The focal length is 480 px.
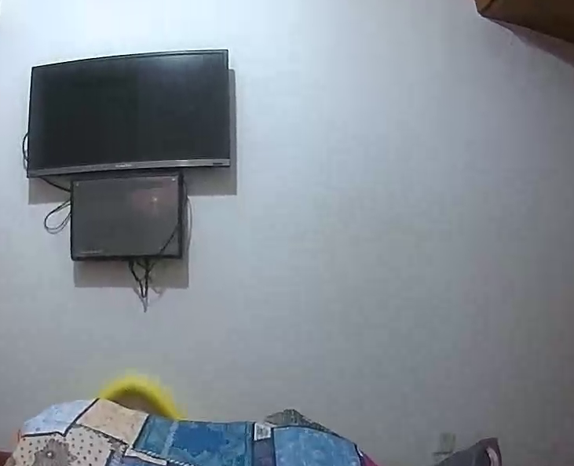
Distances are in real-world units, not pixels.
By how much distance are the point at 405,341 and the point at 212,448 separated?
99.8 cm

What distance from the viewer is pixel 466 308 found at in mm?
1782

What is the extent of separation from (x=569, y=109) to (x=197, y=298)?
1.832 m

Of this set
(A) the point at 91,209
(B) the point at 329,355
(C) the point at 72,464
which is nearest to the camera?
(C) the point at 72,464

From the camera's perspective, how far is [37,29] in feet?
5.444

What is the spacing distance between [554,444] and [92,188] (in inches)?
86.60

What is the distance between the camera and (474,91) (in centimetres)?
183.8

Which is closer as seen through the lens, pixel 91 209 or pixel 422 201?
pixel 91 209

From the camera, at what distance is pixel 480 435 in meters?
1.778

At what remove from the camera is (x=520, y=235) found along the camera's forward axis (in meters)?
1.824

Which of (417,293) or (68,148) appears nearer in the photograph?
(68,148)

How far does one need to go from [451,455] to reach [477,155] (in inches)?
46.91

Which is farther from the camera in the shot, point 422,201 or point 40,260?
point 422,201

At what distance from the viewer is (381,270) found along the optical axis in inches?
68.72

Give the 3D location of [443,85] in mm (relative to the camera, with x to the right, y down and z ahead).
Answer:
(633, -611, 1821)

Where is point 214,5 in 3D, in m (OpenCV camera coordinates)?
(-0.235, -0.904, 1.739)

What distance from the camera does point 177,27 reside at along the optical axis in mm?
1717

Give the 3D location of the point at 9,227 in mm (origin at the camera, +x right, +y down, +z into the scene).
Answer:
(-1017, -60, 1603)

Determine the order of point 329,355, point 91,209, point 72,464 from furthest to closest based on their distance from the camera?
point 329,355
point 91,209
point 72,464

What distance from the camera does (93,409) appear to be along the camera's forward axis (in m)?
0.967

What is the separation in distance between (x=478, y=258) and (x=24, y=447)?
1.656 metres

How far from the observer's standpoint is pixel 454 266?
1782 mm

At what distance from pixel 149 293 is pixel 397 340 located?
3.019ft
